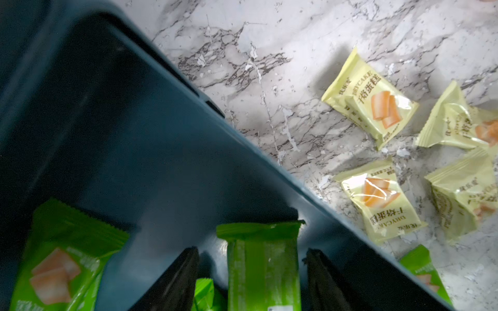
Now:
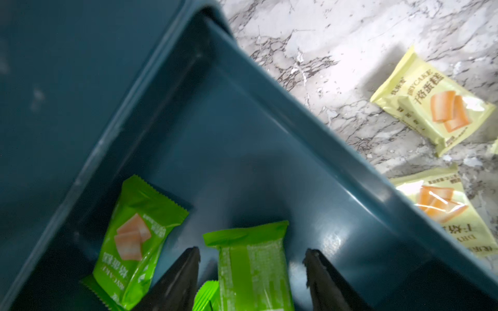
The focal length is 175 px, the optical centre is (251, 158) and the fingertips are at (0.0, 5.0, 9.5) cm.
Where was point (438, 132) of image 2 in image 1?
[378, 128]
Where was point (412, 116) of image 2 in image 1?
[356, 114]
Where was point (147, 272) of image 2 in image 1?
[85, 309]
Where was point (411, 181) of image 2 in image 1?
[357, 174]
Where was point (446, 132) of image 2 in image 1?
[383, 129]
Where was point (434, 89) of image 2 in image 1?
[373, 89]
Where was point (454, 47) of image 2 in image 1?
[388, 49]
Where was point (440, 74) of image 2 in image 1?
[378, 75]
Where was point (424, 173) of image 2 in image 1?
[367, 165]
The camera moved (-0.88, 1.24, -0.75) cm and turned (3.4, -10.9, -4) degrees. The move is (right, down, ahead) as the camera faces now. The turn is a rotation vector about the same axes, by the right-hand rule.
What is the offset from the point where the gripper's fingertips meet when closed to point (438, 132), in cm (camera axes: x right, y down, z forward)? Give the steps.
Same point in image 1: (378, 128)
Lens distortion: small, but non-square pixels can throw off triangulation
Depth ≈ 13.7 cm
Right of the camera ≈ 14.8 cm
Down from the camera ≈ -2.0 cm
Offset = (right, down, depth) - fingertips = (14.8, -2.0, 13.7) - (0.0, 5.0, 9.5) = (14.8, -7.0, 4.2) cm
Between the fingers? no
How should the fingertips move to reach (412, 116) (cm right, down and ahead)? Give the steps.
Same point in image 1: (356, 114)
Lens distortion: small
Corrected for the turn = (356, 114) rotated by (-3.4, 10.9, 4) degrees = (409, 129)
Disparity in y = 129 - 116 = 13 px
Pixels from centre = 129 - 158 = -29 px
Depth = (focal length * move down - pixels from centre * move ahead) / disparity = (175 * 1.24 - (-29) * (-0.75)) / 13 = (217 - 21.75) / 13 = 195.25 / 13 = 15.0 cm
Right of the camera ≈ 13.8 cm
Down from the camera ≈ -3.4 cm
Offset = (right, down, depth) - fingertips = (13.8, -3.4, 15.0) - (0.0, 5.0, 9.5) = (13.8, -8.4, 5.5) cm
Between the fingers? no
